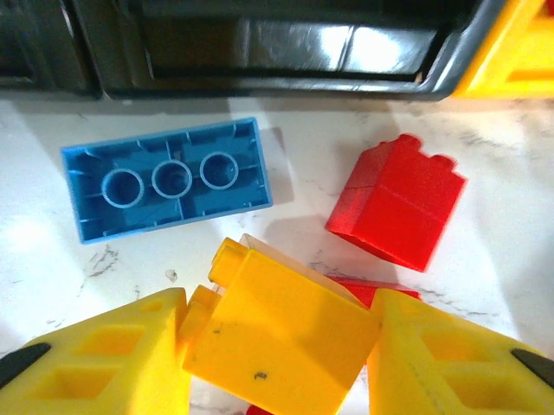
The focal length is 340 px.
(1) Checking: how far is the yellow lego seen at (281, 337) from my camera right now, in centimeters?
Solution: 7.8cm.
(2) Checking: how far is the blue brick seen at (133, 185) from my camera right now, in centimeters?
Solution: 11.6cm.
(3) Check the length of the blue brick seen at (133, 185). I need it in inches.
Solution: 2.5in.
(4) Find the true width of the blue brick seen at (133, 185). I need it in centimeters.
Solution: 3.1cm.
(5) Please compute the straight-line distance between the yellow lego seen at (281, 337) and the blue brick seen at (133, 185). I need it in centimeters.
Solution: 7.3cm.
